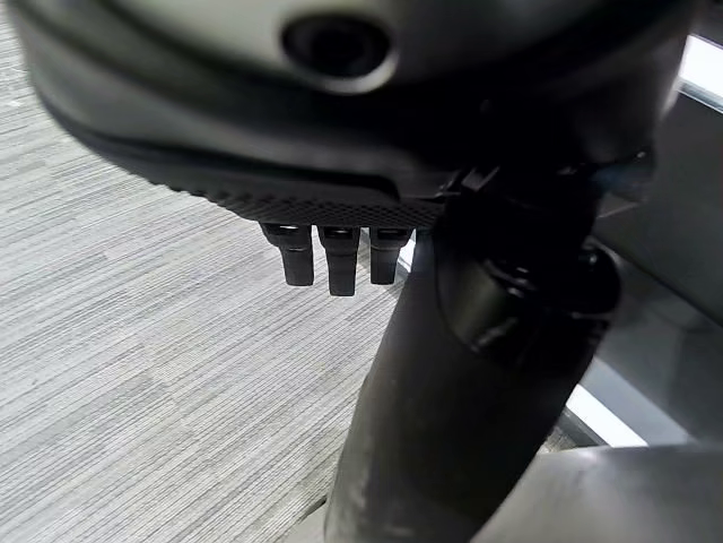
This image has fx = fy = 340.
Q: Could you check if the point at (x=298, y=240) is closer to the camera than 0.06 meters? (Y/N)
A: N
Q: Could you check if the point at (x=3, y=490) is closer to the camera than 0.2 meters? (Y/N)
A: N
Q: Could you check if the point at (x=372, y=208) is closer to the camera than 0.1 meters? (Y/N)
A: Y
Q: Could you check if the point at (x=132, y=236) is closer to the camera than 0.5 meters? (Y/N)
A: N
